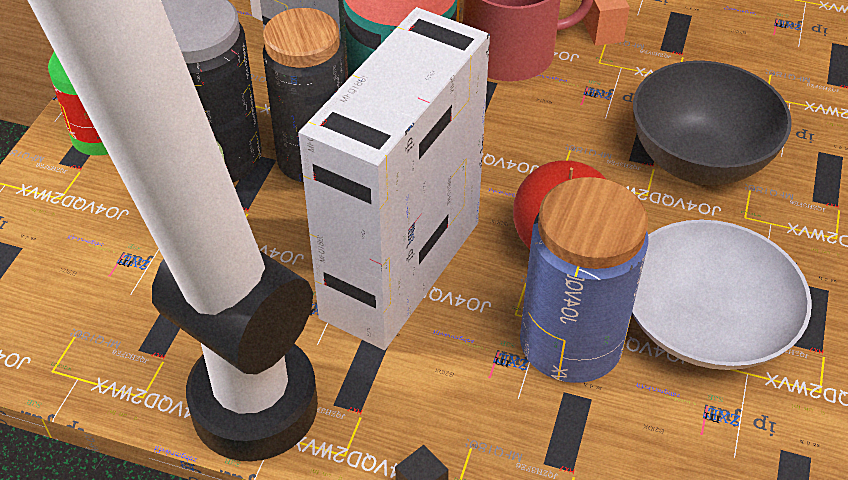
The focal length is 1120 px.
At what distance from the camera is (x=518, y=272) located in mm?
880

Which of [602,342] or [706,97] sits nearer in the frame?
[602,342]

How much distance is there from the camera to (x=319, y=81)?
2.801 ft

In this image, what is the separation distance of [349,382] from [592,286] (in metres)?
0.20

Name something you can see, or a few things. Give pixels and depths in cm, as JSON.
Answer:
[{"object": "jar", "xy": [299, 76], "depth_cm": 84.6}]

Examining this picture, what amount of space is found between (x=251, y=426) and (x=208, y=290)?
14.2 cm

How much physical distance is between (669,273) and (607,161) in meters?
0.13

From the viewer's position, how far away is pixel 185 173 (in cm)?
55.8

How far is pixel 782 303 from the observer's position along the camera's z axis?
2.761 ft

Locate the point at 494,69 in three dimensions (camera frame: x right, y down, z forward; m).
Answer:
(0.064, -0.155, 1.020)

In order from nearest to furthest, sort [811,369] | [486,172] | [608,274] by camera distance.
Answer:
[608,274] < [811,369] < [486,172]

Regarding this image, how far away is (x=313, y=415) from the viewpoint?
78.1 cm

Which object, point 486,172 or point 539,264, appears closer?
point 539,264

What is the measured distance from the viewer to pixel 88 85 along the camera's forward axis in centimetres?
49.9

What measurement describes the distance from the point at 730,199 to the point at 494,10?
258mm

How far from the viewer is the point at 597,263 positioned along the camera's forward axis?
70.9 centimetres

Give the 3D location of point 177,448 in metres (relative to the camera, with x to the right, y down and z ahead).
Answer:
(-0.171, 0.144, 0.776)

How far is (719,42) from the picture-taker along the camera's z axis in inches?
41.93
